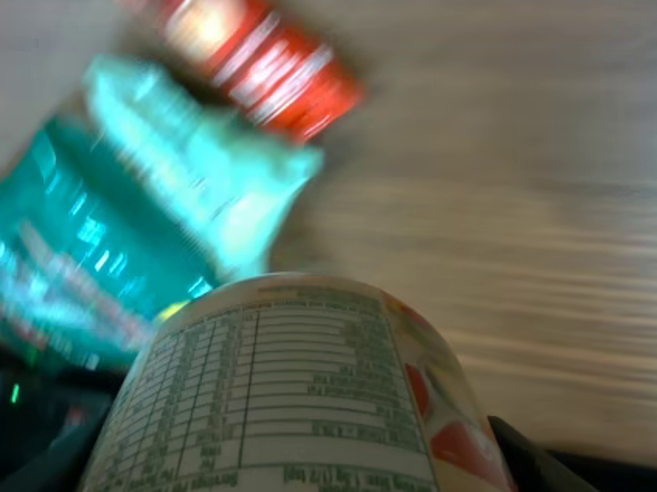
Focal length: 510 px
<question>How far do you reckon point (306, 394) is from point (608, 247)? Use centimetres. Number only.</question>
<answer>17.1</answer>
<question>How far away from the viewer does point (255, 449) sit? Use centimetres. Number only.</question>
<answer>5.9</answer>
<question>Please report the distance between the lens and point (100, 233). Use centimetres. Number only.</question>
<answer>18.4</answer>
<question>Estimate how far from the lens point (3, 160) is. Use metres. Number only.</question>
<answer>0.237</answer>
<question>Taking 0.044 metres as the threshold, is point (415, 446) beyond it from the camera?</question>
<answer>Yes.</answer>
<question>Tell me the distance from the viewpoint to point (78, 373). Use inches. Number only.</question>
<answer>15.8</answer>
